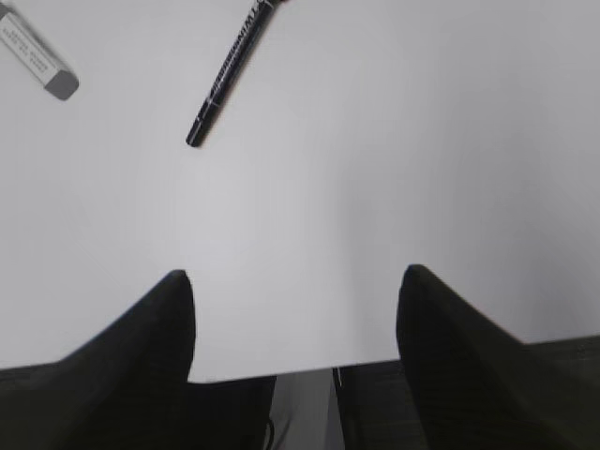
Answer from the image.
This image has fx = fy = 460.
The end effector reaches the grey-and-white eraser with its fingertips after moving 132 millimetres left, 30 millimetres up and 176 millimetres forward.
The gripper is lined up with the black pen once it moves 43 millimetres left and 21 millimetres up.
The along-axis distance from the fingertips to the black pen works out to 165 millimetres.
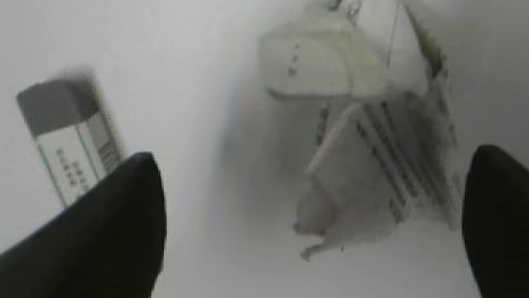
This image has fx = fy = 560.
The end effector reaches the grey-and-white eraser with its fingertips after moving 66 millimetres left, 3 millimetres up and 32 millimetres forward.
